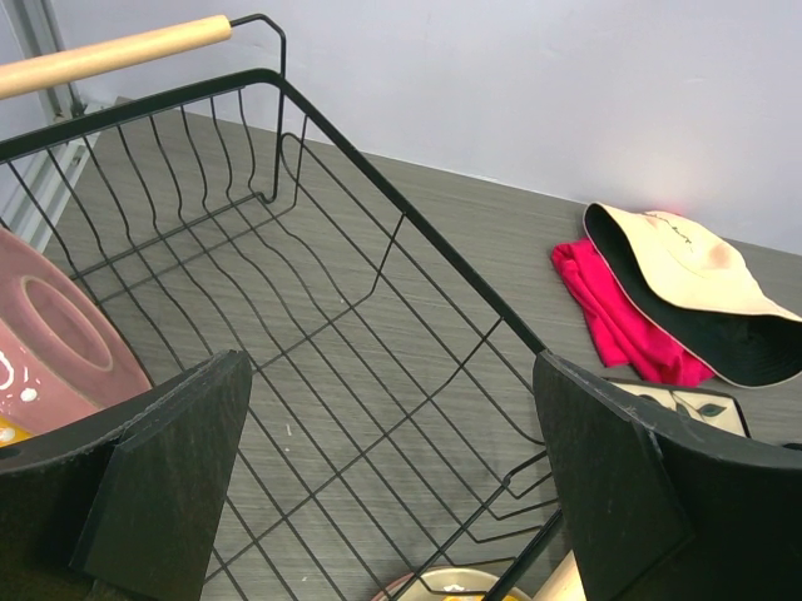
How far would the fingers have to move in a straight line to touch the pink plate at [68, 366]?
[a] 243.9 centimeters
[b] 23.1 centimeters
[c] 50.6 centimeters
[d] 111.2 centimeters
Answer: b
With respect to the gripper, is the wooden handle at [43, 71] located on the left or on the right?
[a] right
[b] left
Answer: b
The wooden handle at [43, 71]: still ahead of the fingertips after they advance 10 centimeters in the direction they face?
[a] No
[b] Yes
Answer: b
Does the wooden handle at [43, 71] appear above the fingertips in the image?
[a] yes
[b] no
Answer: a
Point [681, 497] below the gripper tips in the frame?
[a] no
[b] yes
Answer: b
